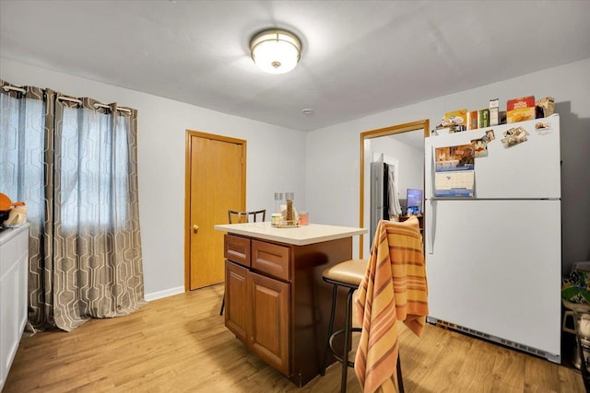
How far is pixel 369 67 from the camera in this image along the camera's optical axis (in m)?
2.39

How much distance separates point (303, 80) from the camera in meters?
2.67

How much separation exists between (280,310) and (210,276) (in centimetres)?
228

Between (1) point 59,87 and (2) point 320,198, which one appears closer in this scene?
(1) point 59,87

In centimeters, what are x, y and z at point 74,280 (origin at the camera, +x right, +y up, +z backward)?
(-207, -79, -246)

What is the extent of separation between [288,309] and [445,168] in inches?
73.2

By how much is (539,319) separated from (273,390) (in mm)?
1980

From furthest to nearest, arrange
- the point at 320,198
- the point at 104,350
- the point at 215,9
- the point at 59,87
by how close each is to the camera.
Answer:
the point at 320,198, the point at 59,87, the point at 104,350, the point at 215,9

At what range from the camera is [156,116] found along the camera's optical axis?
3.12 meters

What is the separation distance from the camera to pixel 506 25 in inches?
70.9

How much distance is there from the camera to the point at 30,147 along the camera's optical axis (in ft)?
7.58

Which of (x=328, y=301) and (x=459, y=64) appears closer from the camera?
(x=328, y=301)

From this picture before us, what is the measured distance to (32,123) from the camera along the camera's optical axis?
2314 millimetres

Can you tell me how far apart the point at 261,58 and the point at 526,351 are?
3046mm

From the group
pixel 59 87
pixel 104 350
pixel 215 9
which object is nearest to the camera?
pixel 215 9

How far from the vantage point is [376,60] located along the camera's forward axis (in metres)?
2.26

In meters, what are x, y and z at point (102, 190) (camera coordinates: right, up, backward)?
(-1.96, 0.06, -2.67)

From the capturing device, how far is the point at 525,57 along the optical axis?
7.23 feet

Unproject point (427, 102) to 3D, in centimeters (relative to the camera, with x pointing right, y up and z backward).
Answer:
(162, 115, -320)

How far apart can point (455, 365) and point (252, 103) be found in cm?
329

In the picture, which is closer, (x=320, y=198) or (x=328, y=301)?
(x=328, y=301)

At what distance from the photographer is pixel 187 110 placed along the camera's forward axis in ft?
11.0

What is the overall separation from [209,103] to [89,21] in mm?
1572
